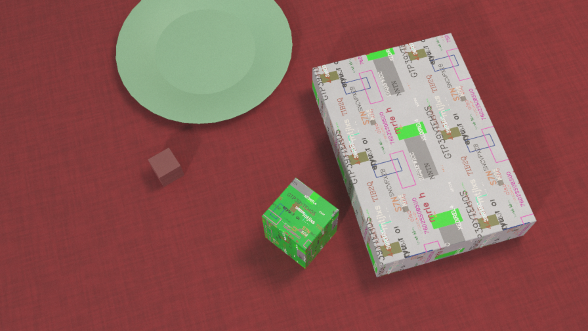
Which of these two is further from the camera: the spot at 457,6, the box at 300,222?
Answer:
The spot at 457,6.
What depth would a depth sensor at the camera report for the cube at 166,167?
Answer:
895 millimeters.
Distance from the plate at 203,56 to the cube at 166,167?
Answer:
193 millimeters.
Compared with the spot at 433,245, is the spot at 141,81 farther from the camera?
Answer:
Yes.
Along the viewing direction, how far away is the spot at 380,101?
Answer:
902 millimeters.
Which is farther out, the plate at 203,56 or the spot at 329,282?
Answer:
The plate at 203,56.
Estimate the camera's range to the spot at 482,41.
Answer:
1005 millimeters.
